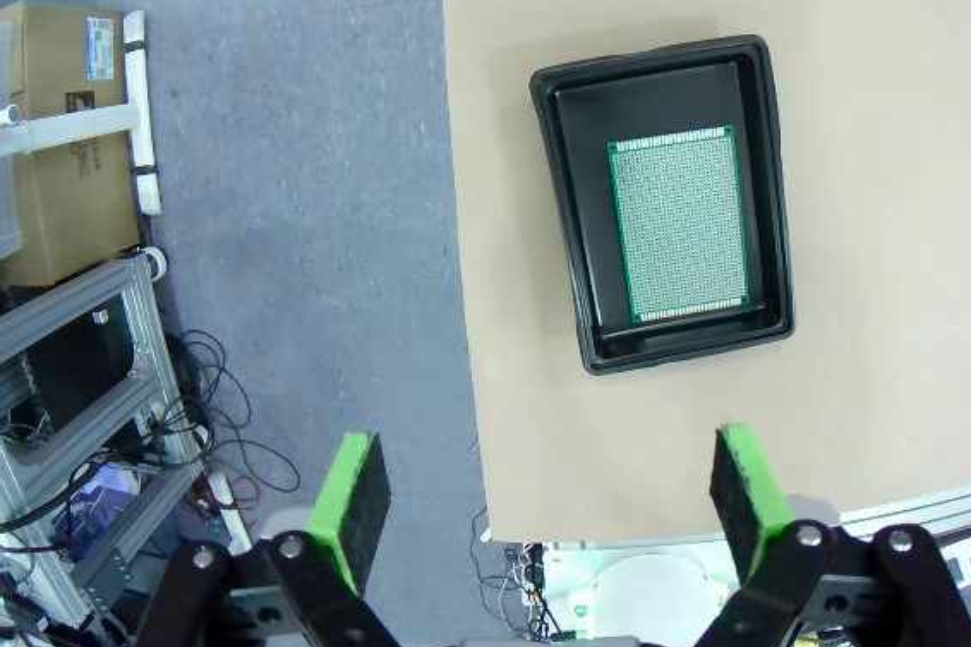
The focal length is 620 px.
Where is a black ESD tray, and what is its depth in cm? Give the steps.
Pixel: (704, 84)
Opposite edges: (562, 223), (781, 183)
Span in the image = √((781 − 562)² + (223 − 183)²) = 223 px
True span ≈ 13.3 cm
Distance from the camera = focal length × true span ÷ span in the image = 620 × 13.3 ÷ 223 = 37.0 cm
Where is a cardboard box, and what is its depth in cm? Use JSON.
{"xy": [74, 193], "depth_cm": 106.0}
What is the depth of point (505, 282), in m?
0.401
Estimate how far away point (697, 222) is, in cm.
38.5
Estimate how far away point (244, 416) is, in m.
1.471
